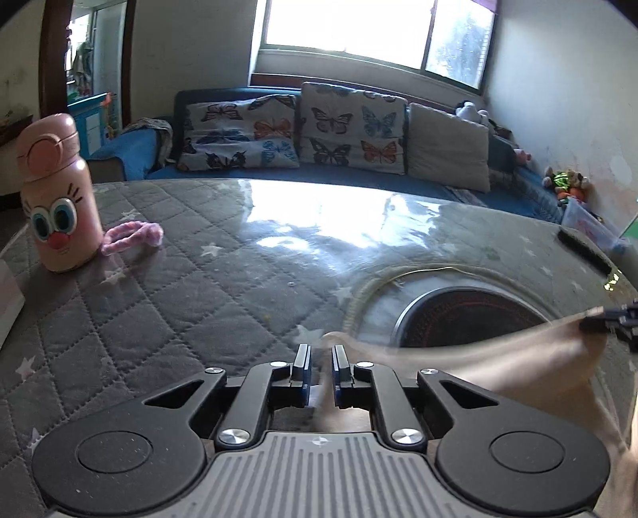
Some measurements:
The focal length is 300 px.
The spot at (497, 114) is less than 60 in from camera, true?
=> no
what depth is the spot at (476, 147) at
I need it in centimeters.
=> Depth: 156.8 cm.
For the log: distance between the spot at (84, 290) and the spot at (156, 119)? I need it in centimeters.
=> I'd say 157.6 cm.
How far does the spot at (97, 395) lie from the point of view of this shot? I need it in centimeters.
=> It's roughly 14.3 cm from the lens.
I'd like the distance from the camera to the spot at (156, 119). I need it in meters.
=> That's 1.288 m.
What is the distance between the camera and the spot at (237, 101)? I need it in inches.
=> Its depth is about 51.9 in.
